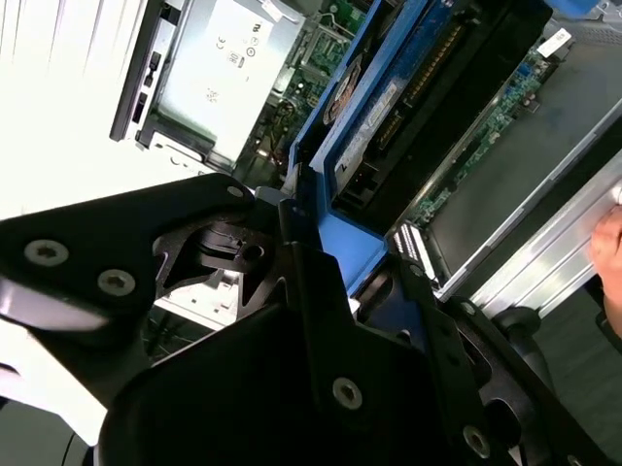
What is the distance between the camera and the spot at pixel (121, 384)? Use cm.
6.4 centimetres
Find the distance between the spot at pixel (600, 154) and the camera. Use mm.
300 millimetres
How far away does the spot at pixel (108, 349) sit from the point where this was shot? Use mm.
67 millimetres
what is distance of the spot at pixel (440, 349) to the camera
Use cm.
8.9 centimetres
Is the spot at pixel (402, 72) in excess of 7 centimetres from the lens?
Yes
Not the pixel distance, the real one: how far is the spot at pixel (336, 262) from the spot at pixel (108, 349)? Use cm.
5.5 centimetres
